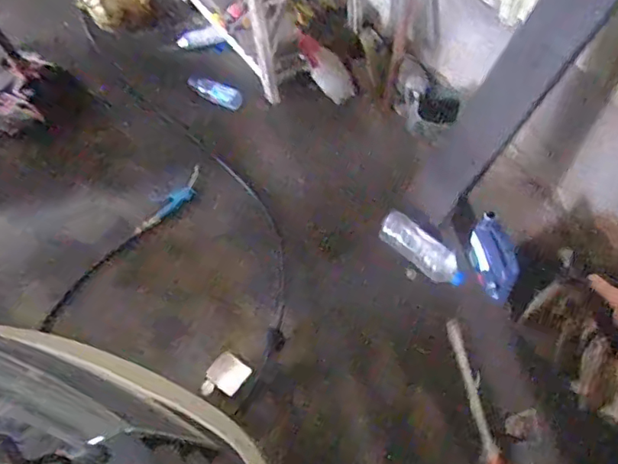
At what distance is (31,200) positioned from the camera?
1.926m

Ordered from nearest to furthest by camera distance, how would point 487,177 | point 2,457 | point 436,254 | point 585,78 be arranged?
point 2,457 < point 585,78 < point 436,254 < point 487,177

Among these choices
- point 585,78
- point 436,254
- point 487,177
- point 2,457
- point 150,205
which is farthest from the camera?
point 150,205

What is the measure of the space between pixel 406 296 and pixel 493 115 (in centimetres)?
63.0

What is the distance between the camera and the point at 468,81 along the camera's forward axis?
6.232ft

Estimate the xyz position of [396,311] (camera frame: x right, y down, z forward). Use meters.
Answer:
(0.267, 0.234, 1.576)

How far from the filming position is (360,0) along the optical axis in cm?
207.3

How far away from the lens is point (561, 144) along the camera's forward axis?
5.014 ft

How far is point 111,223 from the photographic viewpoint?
1.951 metres

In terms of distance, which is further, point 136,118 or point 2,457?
point 136,118

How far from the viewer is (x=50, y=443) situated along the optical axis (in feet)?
2.098

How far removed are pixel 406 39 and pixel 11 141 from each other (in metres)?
1.374

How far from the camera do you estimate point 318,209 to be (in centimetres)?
181.1

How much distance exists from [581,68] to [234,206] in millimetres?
1183

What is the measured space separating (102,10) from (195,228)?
1.094m

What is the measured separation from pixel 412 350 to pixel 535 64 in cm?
88.8

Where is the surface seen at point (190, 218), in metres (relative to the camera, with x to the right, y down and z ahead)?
(-0.378, -0.052, 1.916)

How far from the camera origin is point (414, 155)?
1866 millimetres

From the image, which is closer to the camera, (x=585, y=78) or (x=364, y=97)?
(x=585, y=78)

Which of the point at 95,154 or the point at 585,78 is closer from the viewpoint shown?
the point at 585,78

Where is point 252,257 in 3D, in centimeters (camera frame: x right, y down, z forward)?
(-16.8, 8.1, 183.6)

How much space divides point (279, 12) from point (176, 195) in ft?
2.470

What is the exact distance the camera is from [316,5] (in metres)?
2.025
